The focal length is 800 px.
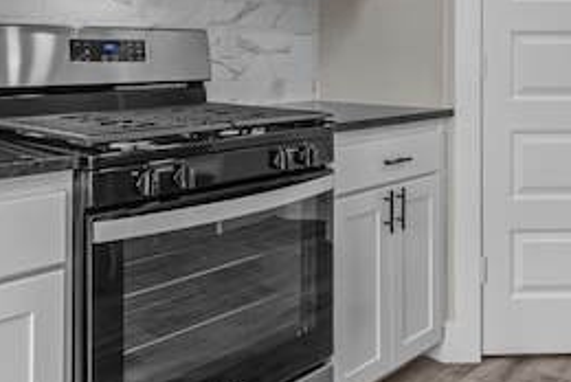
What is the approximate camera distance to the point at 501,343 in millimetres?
3121

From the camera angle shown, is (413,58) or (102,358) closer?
(102,358)

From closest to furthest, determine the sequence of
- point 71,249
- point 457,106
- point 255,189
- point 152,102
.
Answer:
1. point 71,249
2. point 255,189
3. point 152,102
4. point 457,106

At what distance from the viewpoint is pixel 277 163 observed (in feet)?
6.80

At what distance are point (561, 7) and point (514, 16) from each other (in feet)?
0.57

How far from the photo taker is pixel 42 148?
5.75ft

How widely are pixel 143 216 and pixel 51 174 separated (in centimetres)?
22

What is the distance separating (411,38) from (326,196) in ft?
3.44

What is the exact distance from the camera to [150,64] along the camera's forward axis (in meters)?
2.48

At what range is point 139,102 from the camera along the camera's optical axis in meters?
2.45

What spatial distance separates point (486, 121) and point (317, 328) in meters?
1.17

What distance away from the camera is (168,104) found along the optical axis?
101 inches

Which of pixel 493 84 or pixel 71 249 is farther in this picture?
pixel 493 84

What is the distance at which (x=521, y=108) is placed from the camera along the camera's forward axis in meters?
3.01

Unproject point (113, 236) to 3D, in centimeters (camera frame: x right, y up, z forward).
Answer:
(-36, -9, 170)

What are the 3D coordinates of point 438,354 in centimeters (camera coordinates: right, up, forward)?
(58, -62, 312)

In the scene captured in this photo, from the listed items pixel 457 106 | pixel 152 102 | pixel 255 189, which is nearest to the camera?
pixel 255 189

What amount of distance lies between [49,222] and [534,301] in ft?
6.80

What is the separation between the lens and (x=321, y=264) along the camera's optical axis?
90.5 inches

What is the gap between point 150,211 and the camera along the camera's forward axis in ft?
5.80

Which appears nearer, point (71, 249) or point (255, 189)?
point (71, 249)

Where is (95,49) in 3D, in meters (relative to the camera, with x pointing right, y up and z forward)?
(-0.55, 0.41, 2.31)

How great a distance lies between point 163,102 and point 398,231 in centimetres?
91
